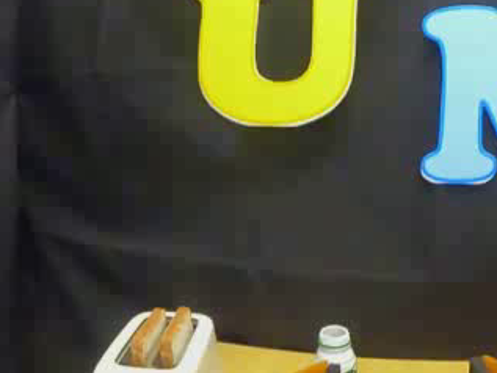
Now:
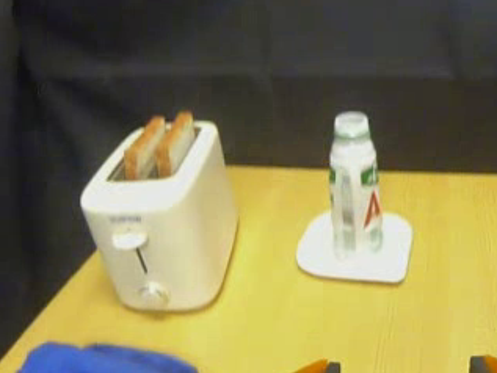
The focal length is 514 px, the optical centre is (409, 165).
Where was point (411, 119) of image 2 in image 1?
[389, 315]
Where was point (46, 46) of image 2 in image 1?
[49, 206]
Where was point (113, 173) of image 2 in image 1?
[120, 356]
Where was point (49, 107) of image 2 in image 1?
[47, 260]
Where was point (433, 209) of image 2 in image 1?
out of view
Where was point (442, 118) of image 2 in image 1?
[418, 314]
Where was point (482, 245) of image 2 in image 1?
out of view
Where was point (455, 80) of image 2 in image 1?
[429, 278]
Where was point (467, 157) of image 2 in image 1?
[440, 344]
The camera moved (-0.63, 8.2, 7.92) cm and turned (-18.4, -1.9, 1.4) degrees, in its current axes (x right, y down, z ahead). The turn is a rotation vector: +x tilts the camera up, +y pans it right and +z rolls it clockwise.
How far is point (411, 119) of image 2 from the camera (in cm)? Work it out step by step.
In image 1: (389, 315)
Lens distortion: too large to triangulate
Depth ≈ 76.1 cm
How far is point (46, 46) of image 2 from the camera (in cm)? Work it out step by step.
In image 1: (49, 206)
Lens distortion: too large to triangulate
Depth ≈ 70.0 cm
